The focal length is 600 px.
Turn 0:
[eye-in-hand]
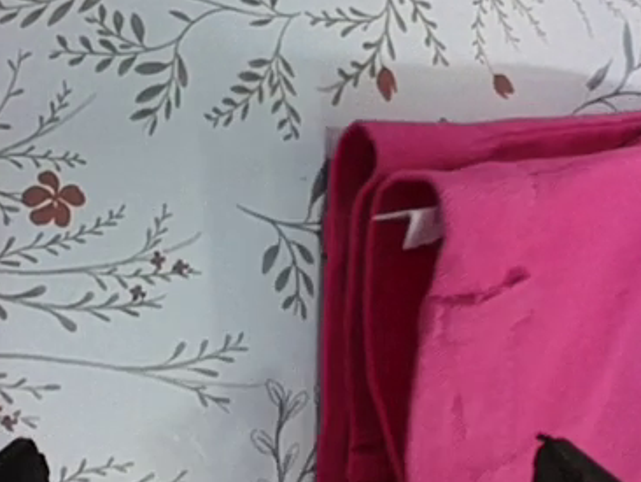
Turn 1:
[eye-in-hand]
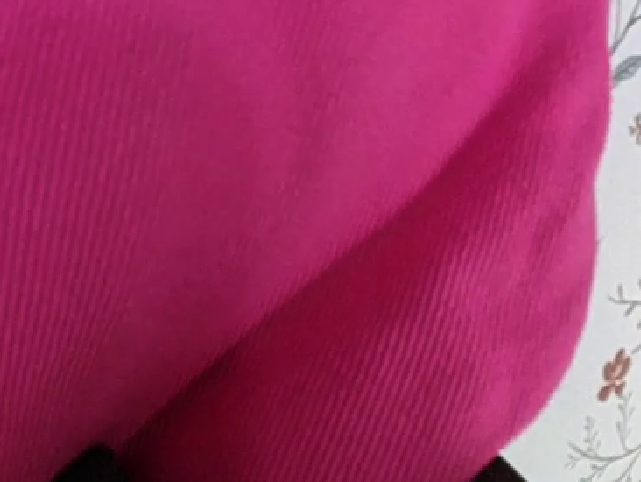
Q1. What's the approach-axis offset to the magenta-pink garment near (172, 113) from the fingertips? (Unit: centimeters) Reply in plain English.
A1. Around 2.1 cm to go.

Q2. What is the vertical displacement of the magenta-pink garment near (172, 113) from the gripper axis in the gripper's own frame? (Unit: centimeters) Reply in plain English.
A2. Moving 5.8 cm up aligns it.

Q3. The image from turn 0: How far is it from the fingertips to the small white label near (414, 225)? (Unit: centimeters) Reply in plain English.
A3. Around 8.8 cm to the small white label near (414, 225).

